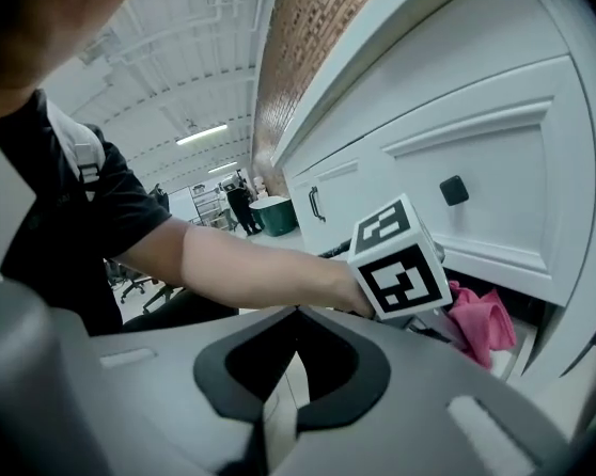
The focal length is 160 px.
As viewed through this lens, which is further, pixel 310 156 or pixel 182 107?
pixel 182 107

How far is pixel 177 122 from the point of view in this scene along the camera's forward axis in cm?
258.5

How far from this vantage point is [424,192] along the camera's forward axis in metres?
0.188

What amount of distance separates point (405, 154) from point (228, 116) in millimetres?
4514

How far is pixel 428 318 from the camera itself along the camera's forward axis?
0.389 feet

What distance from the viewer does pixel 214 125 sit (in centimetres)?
327.7

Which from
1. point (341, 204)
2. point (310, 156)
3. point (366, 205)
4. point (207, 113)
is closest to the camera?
point (366, 205)

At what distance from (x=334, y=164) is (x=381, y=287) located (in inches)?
13.17

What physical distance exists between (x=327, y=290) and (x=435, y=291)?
0.095 meters

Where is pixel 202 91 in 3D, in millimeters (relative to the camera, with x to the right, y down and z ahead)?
(-1761, -2668, 2022)

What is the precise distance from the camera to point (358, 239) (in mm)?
140

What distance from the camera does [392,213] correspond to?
12.6cm

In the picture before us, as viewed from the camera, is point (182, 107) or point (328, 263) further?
point (182, 107)

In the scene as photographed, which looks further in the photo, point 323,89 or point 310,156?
point 310,156

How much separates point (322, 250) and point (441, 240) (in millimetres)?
530

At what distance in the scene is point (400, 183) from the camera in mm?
220

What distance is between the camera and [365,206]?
0.324m

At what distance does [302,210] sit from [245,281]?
24.24 inches

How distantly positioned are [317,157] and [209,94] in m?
3.504

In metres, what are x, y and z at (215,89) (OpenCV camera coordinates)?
(-1.539, -2.736, 2.092)

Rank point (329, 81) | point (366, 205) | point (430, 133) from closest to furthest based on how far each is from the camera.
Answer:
point (430, 133) → point (329, 81) → point (366, 205)

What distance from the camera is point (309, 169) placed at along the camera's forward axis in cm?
51.9

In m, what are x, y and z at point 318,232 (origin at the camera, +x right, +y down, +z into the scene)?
(0.086, -0.024, 0.661)
